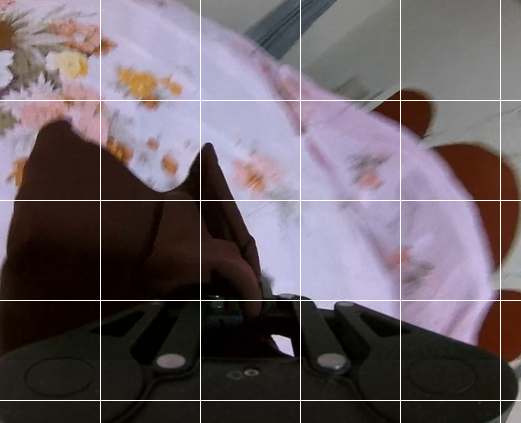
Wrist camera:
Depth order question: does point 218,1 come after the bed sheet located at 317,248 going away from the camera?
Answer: yes
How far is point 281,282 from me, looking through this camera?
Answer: 31.0 centimeters
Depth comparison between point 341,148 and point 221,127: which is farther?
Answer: point 341,148
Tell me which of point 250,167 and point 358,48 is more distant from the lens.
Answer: point 358,48
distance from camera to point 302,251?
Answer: 37.6 centimeters
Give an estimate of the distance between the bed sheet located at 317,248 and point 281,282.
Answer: 12.0 centimeters
